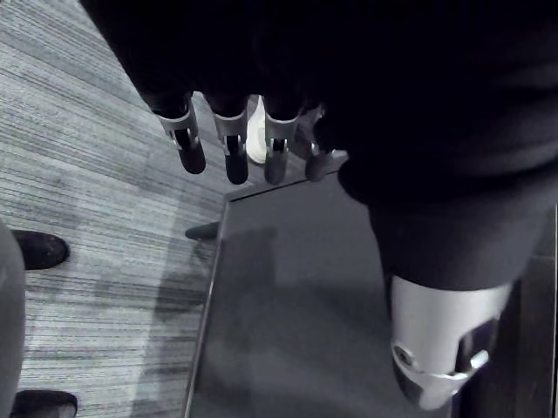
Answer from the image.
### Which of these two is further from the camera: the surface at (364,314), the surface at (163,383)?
the surface at (163,383)

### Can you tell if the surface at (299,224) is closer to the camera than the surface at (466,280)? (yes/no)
no

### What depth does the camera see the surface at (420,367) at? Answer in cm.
about 9.7 cm

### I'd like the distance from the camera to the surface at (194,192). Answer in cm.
about 69.4 cm

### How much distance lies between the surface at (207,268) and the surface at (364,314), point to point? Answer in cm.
about 56.7 cm

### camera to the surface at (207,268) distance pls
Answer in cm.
about 69.9 cm

